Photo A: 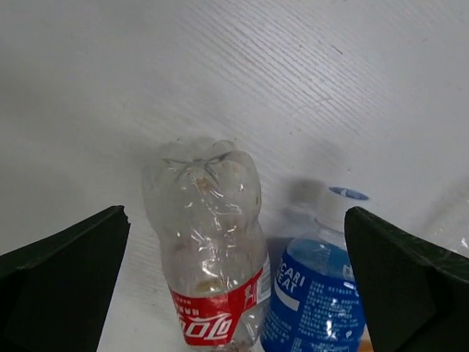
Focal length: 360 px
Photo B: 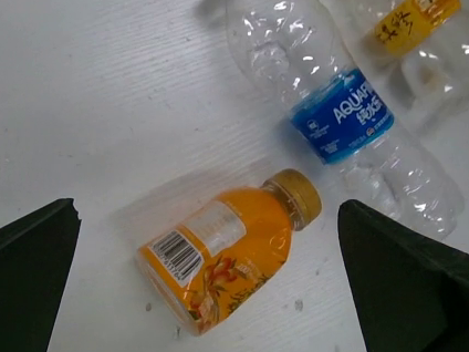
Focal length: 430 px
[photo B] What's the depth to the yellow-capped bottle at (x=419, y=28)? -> Approx. 28.6 cm.
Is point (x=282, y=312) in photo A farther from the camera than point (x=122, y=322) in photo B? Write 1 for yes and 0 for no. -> 0
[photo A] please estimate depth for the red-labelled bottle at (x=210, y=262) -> Approx. 18.5 cm.
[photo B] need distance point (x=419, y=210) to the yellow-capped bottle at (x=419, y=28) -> Approx. 12.0 cm.
